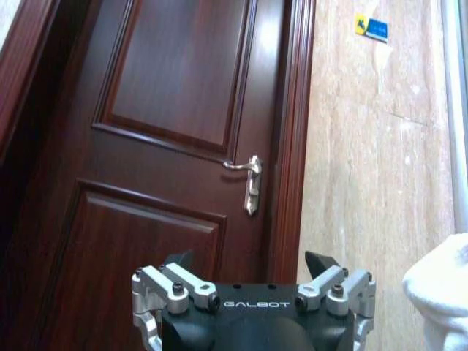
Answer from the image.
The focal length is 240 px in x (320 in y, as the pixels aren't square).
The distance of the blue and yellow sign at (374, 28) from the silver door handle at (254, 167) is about 0.586 meters.
